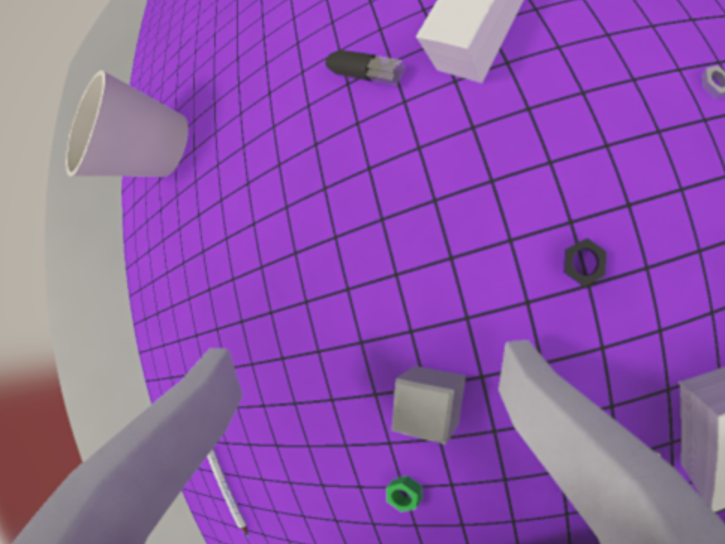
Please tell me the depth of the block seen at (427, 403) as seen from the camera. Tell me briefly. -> Around 0.127 m.
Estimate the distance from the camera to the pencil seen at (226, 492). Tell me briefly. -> I'd say 0.218 m.
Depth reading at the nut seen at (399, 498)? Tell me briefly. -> Depth: 0.154 m.
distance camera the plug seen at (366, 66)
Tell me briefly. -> 0.152 m or so.
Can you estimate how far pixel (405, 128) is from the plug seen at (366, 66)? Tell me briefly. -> They're about 0.037 m apart.
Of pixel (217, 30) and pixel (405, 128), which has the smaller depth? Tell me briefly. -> Pixel (405, 128) is nearer.
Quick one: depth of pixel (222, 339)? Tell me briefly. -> It's 0.216 m away.
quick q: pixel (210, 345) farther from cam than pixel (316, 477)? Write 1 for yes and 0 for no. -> 1
